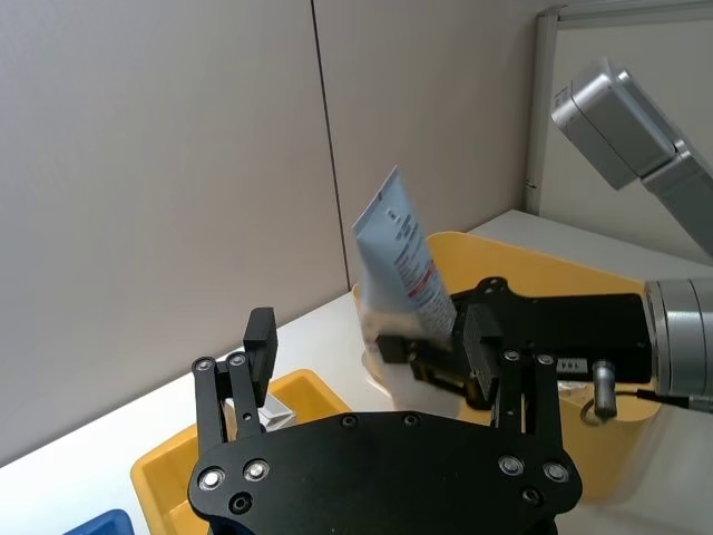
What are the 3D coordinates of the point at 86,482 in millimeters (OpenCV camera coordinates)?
(-271, 214, 437)

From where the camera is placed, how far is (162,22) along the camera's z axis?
421mm

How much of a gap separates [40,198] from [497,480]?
1.488ft

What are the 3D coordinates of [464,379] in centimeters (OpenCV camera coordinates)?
(5.8, 5.9, 23.5)

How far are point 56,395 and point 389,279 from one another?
0.44 meters

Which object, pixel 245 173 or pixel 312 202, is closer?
pixel 245 173

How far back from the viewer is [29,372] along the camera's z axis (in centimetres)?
44.1

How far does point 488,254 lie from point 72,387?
0.52 m

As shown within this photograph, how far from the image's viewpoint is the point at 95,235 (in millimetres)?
444

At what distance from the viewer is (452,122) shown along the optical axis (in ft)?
2.49

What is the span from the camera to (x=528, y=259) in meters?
0.54

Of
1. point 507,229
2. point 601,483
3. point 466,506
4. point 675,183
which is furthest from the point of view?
point 507,229

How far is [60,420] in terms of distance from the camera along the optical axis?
477mm

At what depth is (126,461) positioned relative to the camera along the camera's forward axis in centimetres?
45.5

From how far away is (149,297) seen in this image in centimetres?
50.4

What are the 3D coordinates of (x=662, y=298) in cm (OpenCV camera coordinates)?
(15.3, 1.4, 21.6)

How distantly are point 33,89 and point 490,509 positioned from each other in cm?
46.1

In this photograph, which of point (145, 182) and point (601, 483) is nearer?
point (601, 483)

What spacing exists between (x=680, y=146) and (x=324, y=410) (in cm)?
35.4

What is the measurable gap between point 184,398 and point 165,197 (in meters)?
0.24

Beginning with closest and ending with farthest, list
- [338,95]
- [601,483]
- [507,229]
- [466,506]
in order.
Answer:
[466,506], [601,483], [338,95], [507,229]

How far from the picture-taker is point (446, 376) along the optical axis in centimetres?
24.8

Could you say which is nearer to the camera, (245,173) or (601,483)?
(601,483)
